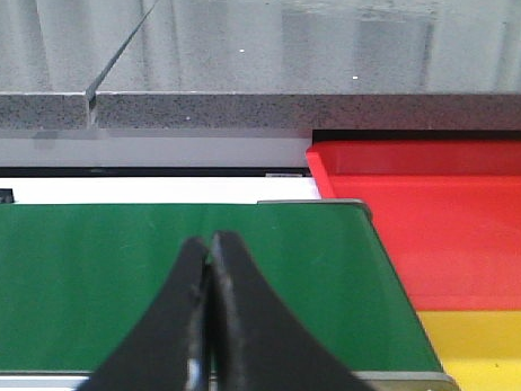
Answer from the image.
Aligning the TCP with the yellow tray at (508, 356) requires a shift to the right.
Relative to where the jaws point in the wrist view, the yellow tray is 182mm down.
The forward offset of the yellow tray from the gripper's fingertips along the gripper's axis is 176mm.
